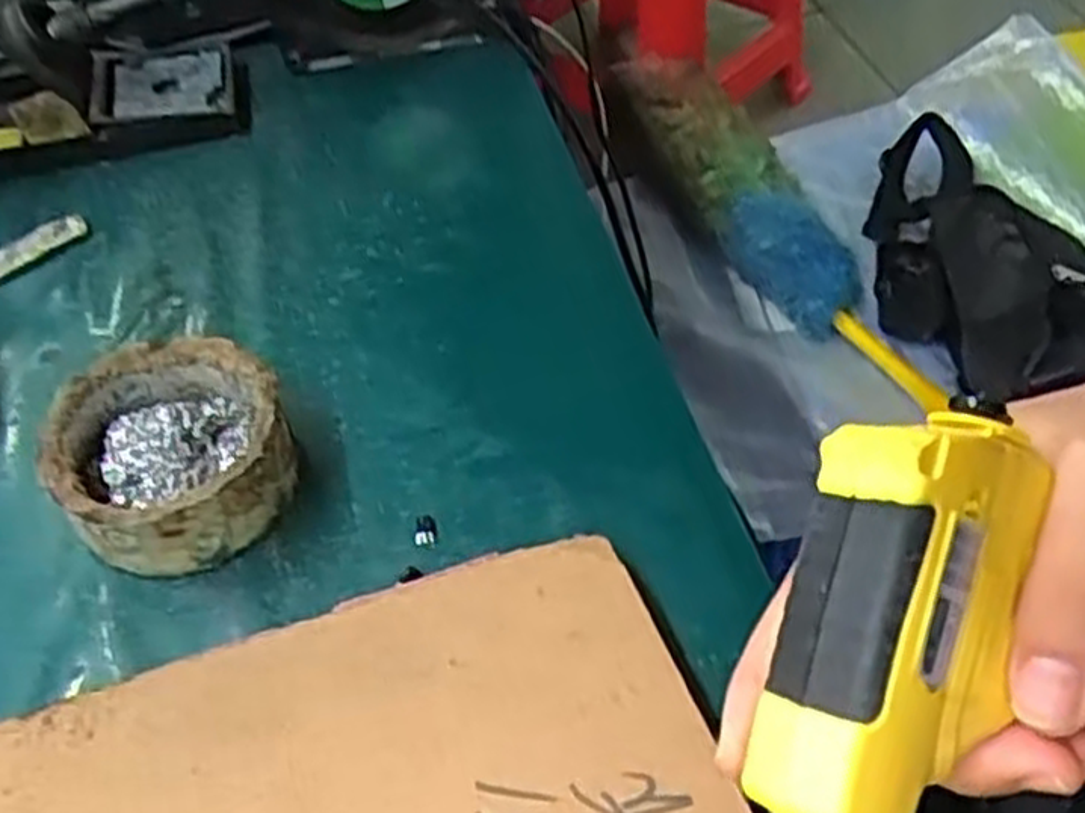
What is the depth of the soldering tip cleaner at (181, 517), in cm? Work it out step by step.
Opposite edges: (37, 461), (299, 461)
Real span ≈ 9.4 cm
Span in pixels = 299 - 37 = 262 px
Focal length ≈ 1090 px
Distance = focal length · real span / span in pixels = 1090 · 9.4 / 262 = 39.1 cm
